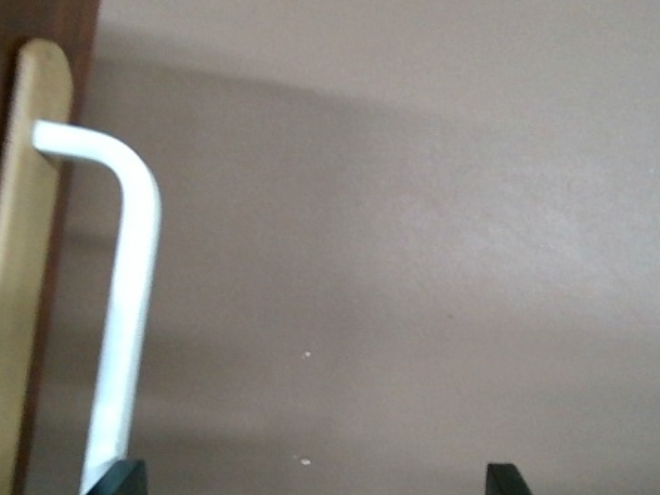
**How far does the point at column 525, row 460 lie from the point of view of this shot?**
29.5 centimeters.

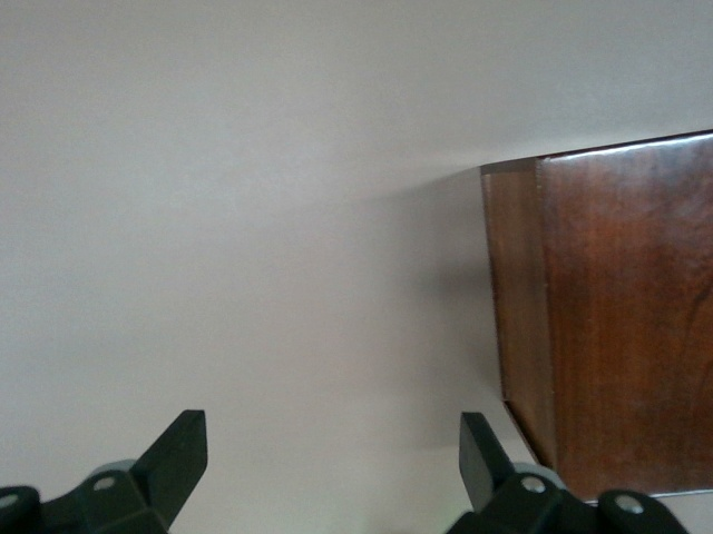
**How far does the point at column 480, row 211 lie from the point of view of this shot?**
58.3 centimeters.

